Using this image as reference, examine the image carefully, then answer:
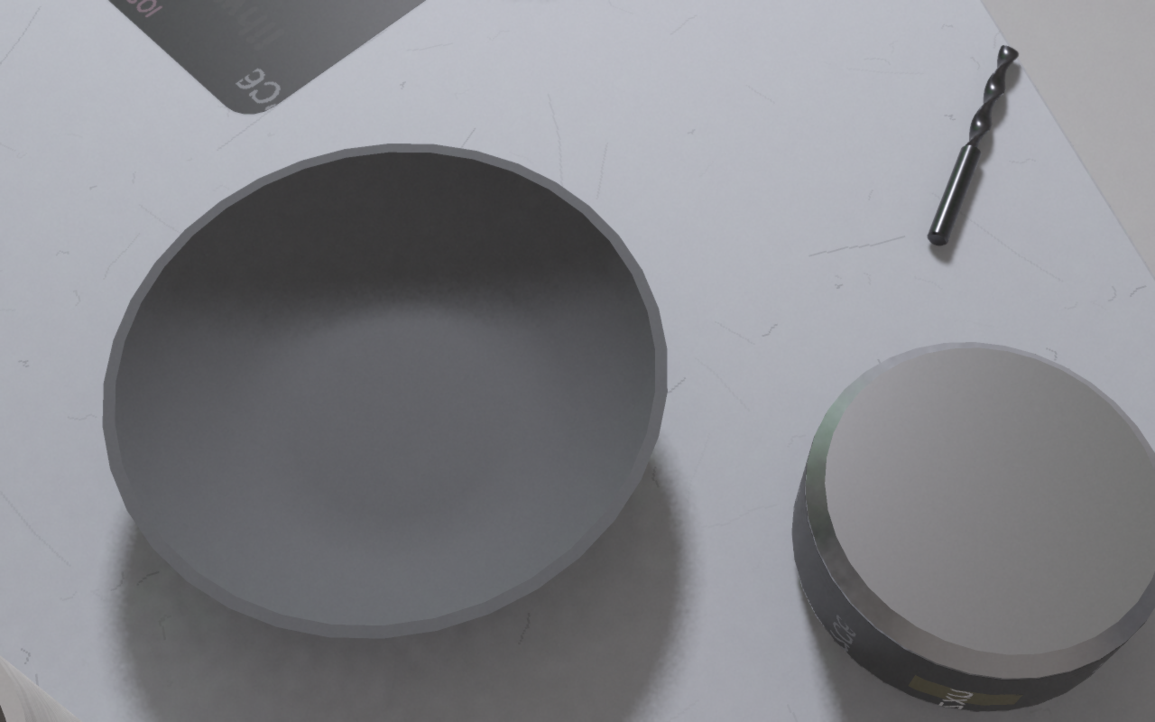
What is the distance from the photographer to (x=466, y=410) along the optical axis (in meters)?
0.365

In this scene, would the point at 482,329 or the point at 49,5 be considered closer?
the point at 482,329

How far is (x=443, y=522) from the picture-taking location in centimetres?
35.0

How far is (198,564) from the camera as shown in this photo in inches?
12.56

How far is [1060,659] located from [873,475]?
2.23 inches

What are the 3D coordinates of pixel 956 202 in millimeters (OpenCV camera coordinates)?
(108, -45, 394)

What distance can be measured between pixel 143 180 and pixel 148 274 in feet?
0.216

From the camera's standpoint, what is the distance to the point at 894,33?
0.433 meters

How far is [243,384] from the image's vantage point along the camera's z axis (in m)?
0.367

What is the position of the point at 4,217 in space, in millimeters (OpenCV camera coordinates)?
(-168, -42, 404)

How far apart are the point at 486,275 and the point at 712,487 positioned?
8.6cm

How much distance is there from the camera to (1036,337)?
378mm

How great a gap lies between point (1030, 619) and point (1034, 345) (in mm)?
100

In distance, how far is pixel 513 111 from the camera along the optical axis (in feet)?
1.379

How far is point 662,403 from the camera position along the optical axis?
33.4 cm

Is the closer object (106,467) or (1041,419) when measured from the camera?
(1041,419)

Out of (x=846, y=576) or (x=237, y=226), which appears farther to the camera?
(x=237, y=226)
